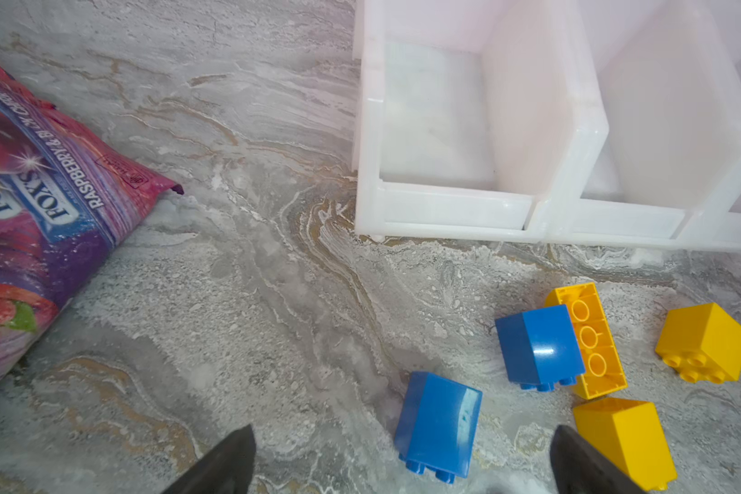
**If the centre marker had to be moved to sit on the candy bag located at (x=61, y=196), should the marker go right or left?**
left

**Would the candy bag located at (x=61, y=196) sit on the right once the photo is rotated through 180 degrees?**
yes

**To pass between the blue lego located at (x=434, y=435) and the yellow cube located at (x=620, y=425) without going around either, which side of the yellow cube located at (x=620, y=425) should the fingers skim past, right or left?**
left

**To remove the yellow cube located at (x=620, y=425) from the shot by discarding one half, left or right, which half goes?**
right

